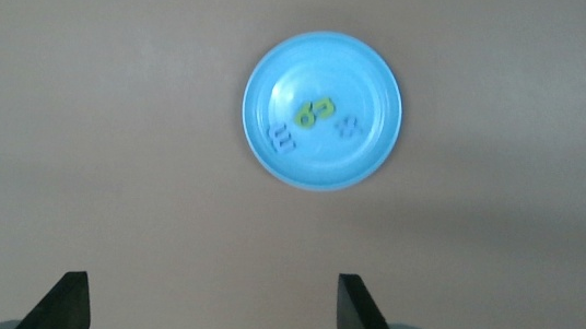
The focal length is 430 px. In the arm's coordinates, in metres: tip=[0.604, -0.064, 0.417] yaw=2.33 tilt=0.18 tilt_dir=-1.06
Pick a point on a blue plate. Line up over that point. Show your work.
Blue plate: at (321, 100)
Spot straight below the gripper: (285, 170)
Gap right in the image ~ 0.048 m
Gap up in the image ~ 0.093 m
Image right, in the arm's axes = (cos(yaw), sin(yaw)) = (cos(2.33), sin(2.33)) = (-0.688, 0.725)
Image up, in the arm's axes = (-sin(yaw), cos(yaw)) = (-0.725, -0.688)
Move = gap right * image right + gap up * image up = 0.048 * (-0.688, 0.725) + 0.093 * (-0.725, -0.688) = (-0.100, -0.029) m
New position = tip + move = (0.604, -0.064) + (-0.100, -0.029) = (0.504, -0.093) m
Length of the move = sqrt((-0.100)**2 + (-0.029)**2) = 0.104 m
Lined up already (within 0.02 m)? 0.104 >= 0.02, so no
